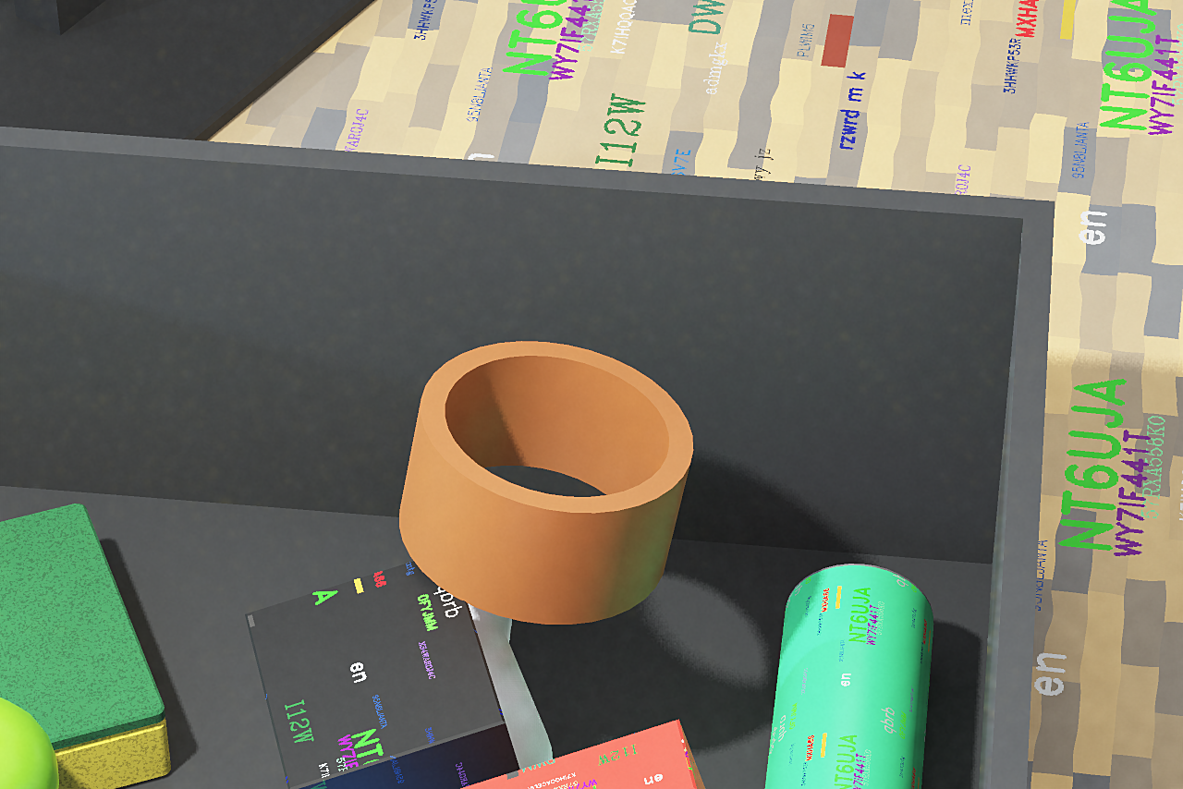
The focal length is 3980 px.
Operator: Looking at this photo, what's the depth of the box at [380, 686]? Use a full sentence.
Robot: In this image, the depth of the box at [380, 686] is roughly 1.30m.
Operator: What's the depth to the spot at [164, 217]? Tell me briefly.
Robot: The spot at [164, 217] lies at roughly 1.41m from the camera.
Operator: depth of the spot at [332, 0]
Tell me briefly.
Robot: The depth of the spot at [332, 0] is 1.73m.
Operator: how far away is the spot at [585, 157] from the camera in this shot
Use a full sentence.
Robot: The image puts the spot at [585, 157] at a depth of 1.66m.
